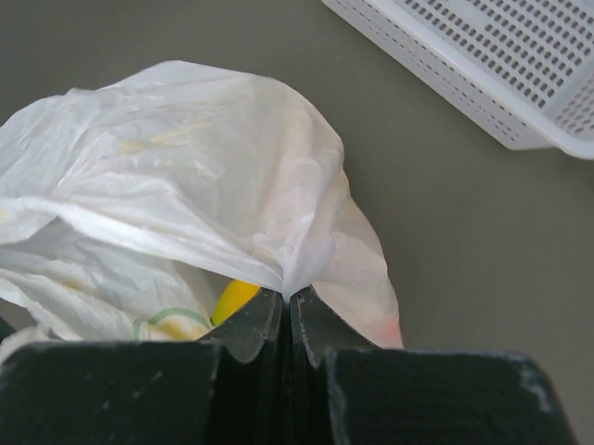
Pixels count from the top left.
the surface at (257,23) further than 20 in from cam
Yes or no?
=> no
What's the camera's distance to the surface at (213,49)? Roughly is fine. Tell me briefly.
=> The depth at the surface at (213,49) is 16 in.
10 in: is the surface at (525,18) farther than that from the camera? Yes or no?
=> yes
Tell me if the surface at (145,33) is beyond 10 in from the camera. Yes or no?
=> yes
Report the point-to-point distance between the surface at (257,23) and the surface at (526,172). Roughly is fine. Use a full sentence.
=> A straight line from the surface at (257,23) to the surface at (526,172) would be 13 in long.
